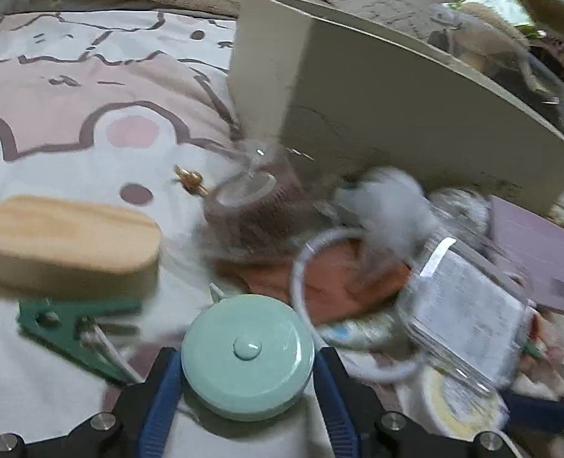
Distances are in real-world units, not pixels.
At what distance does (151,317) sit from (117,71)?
320 millimetres

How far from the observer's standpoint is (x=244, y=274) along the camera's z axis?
6.15 inches

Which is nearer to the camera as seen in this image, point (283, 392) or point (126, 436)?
point (126, 436)

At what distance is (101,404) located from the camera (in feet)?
0.316

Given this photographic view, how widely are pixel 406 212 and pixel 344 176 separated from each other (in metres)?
0.047

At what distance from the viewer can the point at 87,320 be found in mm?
112

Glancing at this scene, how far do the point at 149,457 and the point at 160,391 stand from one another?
0.022 meters

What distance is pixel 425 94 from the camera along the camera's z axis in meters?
0.170

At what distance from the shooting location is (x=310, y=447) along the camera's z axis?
0.109 m

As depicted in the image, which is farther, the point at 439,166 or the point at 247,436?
the point at 439,166

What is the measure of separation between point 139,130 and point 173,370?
20.3 centimetres

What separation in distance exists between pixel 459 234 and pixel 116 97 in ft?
0.999

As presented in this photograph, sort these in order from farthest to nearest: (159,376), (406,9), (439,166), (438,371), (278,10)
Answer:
1. (406,9)
2. (439,166)
3. (278,10)
4. (438,371)
5. (159,376)

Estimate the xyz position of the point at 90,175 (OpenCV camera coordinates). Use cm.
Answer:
(-11.8, -3.6, 18.7)

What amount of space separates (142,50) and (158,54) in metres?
0.043

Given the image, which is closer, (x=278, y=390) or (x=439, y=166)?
(x=278, y=390)

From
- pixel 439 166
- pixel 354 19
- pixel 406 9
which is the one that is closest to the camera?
pixel 439 166

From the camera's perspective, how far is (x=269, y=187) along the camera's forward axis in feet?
0.498

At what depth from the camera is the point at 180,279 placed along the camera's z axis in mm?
153

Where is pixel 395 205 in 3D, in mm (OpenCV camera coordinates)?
(55, -12, 159)

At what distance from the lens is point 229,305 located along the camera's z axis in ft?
0.424

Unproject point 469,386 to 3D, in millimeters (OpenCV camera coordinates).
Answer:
(94, 72, 134)

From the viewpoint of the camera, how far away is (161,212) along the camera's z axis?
181 mm
